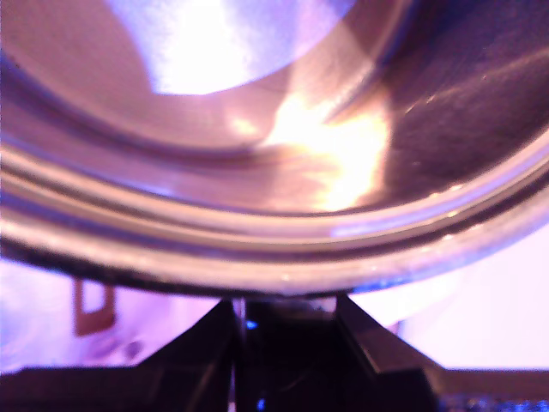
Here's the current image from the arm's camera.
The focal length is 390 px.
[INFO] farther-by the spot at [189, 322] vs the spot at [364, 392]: 28.7 cm
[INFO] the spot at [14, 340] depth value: 27.7 cm
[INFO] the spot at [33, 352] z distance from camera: 28.4 cm
